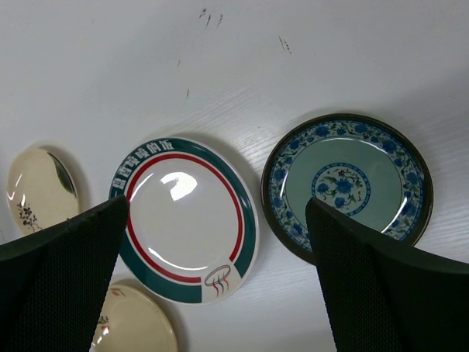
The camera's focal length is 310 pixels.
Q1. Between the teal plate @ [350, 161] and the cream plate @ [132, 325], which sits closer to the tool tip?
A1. The teal plate

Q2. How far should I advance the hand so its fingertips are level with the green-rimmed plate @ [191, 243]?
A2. 3.2in

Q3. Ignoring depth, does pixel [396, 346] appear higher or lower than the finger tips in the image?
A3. Lower

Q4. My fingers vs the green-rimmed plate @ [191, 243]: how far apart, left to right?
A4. Left by 1.5in

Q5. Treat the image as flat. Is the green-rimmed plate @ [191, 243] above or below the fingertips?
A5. Below

